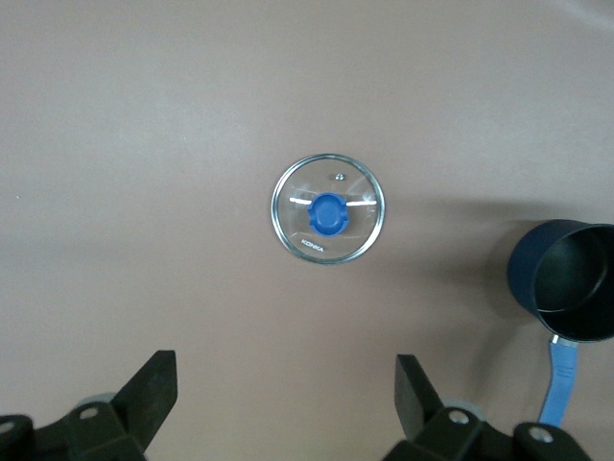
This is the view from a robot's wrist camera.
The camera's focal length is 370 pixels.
Side to side, the width of the lid at (330, 208) is about 174 millimeters.
The 3D distance between the lid at (330, 208) and the pot at (568, 280) comes to 401 millimeters.
The depth of the lid at (330, 208) is 523 millimeters.
